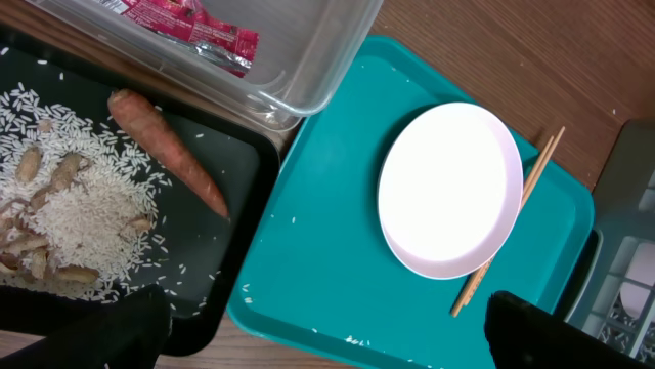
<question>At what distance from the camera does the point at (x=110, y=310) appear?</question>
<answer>approx. 7.4 cm</answer>
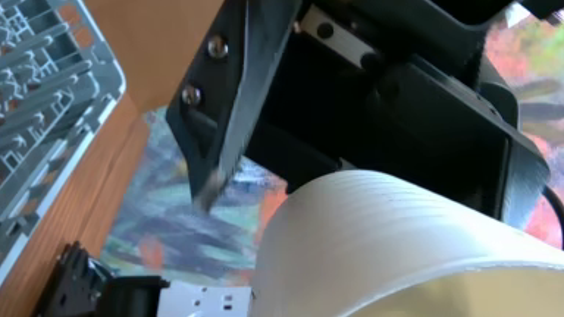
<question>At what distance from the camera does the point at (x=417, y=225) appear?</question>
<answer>approx. 8.9 cm</answer>
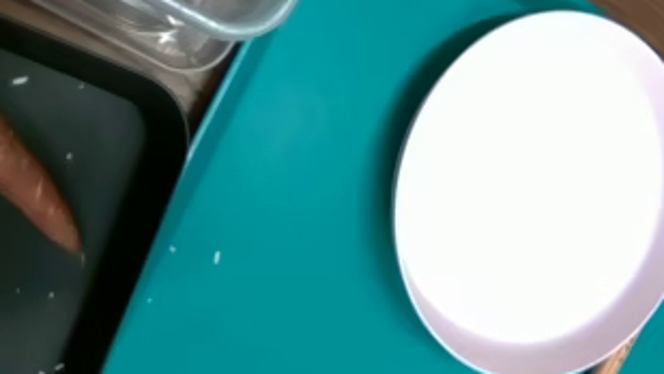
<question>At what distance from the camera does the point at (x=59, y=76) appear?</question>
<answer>approx. 27.4 cm</answer>
